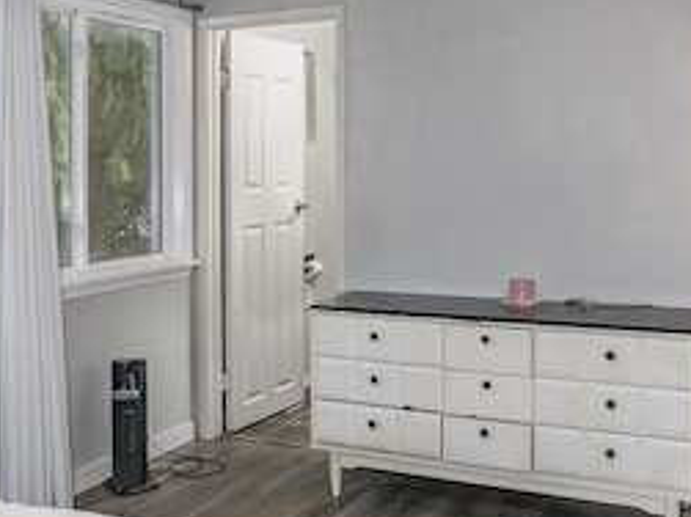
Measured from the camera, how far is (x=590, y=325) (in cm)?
351

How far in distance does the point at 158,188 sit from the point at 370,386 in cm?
155

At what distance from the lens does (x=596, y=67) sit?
386cm

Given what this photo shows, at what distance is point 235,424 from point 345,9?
7.14 feet

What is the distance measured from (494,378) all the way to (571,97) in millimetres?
1202

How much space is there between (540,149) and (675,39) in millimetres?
695

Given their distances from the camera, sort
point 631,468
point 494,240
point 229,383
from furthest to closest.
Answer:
point 229,383 > point 494,240 > point 631,468

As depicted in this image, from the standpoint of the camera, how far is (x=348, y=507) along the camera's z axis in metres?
3.93

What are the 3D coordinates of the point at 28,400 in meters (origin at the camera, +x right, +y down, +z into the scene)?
(-1.15, 0.50, 3.50)

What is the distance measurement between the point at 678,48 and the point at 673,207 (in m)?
0.63

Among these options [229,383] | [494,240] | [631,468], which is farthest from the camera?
[229,383]

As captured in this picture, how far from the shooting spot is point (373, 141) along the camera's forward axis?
4334 millimetres

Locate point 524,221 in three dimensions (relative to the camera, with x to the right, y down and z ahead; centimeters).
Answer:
(76, -17, 406)

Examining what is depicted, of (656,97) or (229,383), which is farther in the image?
(229,383)

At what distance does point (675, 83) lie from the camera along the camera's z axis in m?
3.74

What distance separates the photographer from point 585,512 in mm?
3835

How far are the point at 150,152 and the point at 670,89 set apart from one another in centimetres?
244

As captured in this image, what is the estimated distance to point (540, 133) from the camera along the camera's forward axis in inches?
157

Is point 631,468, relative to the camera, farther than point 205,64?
No

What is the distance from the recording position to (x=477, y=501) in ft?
13.0

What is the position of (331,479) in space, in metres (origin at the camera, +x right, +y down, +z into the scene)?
(-0.06, 0.90, 4.08)

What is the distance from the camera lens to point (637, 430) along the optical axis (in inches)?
137

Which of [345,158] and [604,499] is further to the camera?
[345,158]
